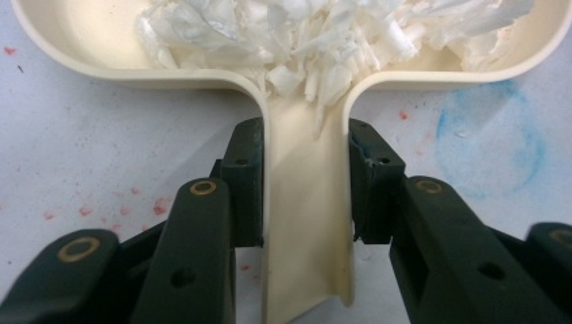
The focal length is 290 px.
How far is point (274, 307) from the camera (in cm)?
9.7
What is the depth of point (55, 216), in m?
0.105
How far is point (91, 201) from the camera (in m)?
0.107
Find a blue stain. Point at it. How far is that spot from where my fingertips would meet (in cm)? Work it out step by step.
Where the fingertips would meet: at (299, 149), depth ≈ 10.8 cm
Blue stain: at (489, 151), depth ≈ 11.7 cm
Forward = object depth - fingertip depth = 11.7 - 10.8 = 0.9 cm
Right of the fingertips ≈ 7.7 cm
Down from the fingertips ≈ 0.0 cm
Distance = √(forward² + right² + down²) = √(0.9² + 7.7² + 0.0²) = 7.8 cm
